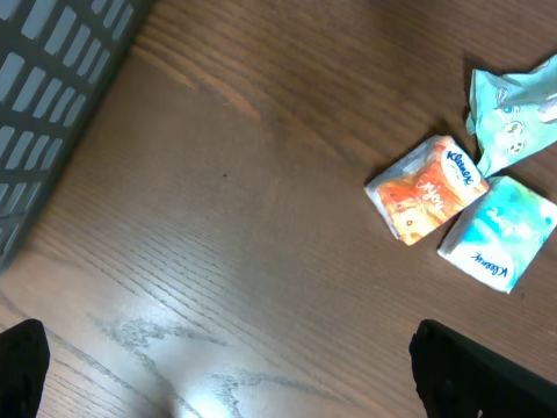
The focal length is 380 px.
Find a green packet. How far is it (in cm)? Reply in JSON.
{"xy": [530, 106], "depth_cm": 26.2}
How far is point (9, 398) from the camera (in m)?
0.082
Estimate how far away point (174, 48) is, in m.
0.314
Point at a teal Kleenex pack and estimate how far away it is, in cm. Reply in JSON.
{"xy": [499, 232], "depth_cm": 27.2}
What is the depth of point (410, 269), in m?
0.307
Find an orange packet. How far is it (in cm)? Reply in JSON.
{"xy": [433, 184], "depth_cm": 27.1}
